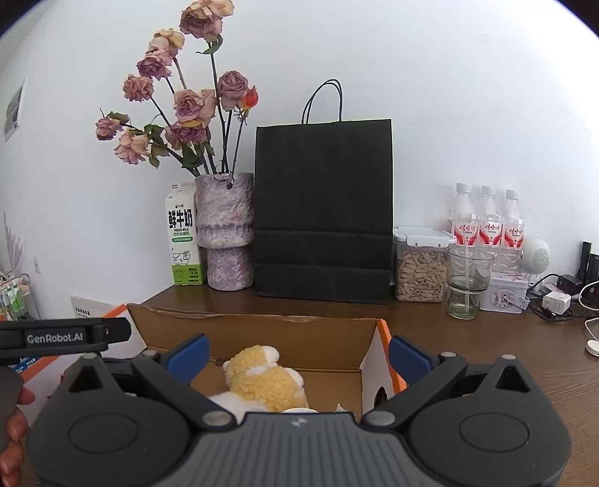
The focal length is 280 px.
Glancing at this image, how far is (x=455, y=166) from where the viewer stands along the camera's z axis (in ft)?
1.597

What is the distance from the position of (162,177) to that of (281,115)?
14.15 inches

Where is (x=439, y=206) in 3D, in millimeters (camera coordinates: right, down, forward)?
(291, -135, 520)

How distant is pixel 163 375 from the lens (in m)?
0.071

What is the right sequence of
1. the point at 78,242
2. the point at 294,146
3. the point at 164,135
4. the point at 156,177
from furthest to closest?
the point at 78,242
the point at 156,177
the point at 164,135
the point at 294,146

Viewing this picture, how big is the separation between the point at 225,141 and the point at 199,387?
1.345 feet

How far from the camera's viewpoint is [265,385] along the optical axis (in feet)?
0.666

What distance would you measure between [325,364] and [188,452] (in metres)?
0.278

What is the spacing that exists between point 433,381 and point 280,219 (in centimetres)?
45.5

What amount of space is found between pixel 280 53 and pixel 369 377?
65.8 centimetres

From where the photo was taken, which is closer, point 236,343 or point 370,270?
point 236,343

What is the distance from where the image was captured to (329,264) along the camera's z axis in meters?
0.497

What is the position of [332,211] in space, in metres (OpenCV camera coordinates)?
(0.056, -0.103, 0.474)

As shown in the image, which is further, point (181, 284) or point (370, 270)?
point (181, 284)

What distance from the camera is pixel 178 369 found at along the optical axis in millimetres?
94

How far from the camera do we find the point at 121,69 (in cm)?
58.2

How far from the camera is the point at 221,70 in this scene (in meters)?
0.533

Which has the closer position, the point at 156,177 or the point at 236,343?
the point at 236,343

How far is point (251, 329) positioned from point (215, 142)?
378mm

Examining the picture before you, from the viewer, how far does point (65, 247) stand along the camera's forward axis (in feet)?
2.813

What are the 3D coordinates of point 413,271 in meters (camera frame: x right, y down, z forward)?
(0.201, 0.002, 0.469)

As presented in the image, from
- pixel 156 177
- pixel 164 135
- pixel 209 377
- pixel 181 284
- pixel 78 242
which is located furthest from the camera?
pixel 78 242

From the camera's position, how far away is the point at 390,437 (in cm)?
4.8
